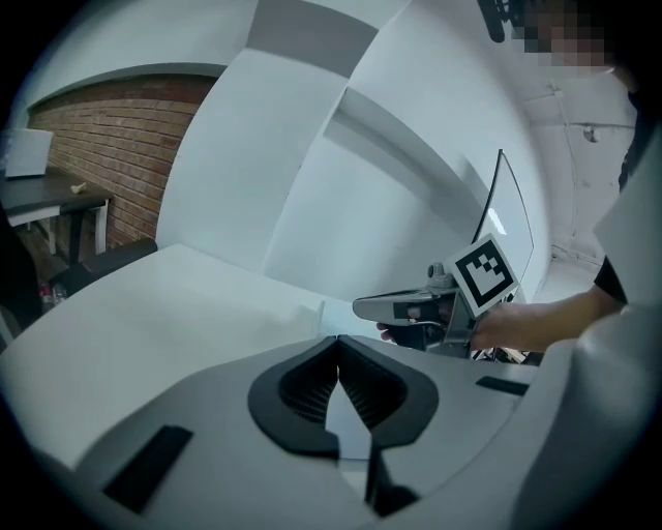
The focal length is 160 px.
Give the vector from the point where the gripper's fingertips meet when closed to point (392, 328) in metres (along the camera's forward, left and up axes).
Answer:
(0.094, -0.077, -0.040)

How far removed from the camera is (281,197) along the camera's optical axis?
421mm

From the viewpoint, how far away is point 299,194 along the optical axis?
59.8cm

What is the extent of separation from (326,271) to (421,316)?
0.591 meters

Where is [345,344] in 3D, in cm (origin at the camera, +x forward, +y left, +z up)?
(9.5, -0.9, -5.3)

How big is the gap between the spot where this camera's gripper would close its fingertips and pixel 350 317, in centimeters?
26.0

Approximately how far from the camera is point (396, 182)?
0.668m

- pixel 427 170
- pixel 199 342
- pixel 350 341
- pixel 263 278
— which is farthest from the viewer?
pixel 427 170

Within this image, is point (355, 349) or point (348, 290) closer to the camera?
point (355, 349)

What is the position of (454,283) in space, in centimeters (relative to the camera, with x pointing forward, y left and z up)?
(14.3, -13.2, -2.2)

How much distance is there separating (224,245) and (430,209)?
96.1 cm

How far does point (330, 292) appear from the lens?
77.4cm

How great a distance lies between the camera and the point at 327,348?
0.093 m

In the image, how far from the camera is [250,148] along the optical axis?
35.7 centimetres

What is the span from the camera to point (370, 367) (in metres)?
0.073

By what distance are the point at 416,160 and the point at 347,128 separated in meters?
0.370

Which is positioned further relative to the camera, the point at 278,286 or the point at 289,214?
the point at 289,214

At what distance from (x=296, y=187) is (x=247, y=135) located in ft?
0.889

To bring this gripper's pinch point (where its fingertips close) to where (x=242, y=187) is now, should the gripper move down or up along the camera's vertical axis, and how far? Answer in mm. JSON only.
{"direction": "up", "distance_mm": 268}

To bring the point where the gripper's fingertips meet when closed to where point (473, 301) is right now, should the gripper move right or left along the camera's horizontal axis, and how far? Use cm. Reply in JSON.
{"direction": "right", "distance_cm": 12.4}

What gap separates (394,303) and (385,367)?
0.369ft

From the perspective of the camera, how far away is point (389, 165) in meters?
0.633

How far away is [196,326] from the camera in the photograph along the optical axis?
0.206 metres

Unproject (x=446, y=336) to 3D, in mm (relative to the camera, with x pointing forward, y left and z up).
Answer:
(129, -115, -75)

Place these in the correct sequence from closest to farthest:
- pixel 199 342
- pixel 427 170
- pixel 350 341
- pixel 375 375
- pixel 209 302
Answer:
pixel 375 375 < pixel 350 341 < pixel 199 342 < pixel 209 302 < pixel 427 170

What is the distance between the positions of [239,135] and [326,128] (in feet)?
1.188
